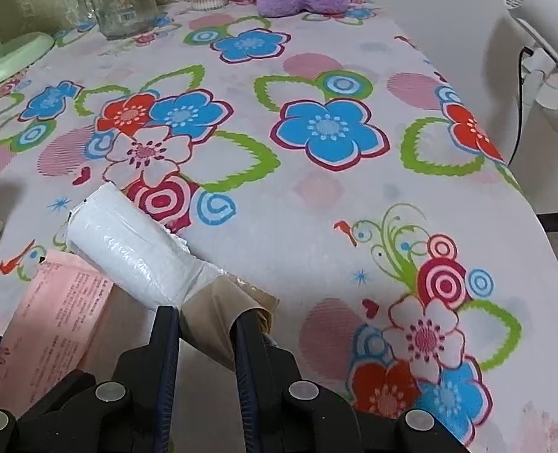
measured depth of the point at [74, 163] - 0.249 m
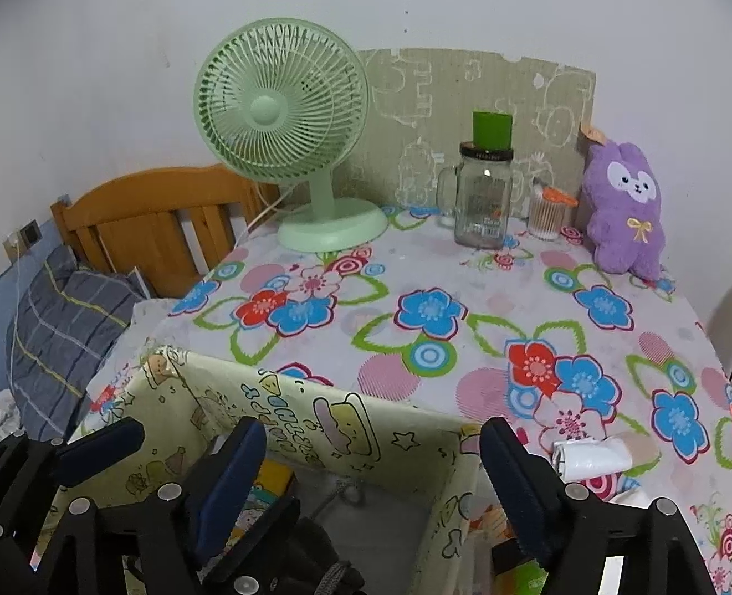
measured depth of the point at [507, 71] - 0.409 m
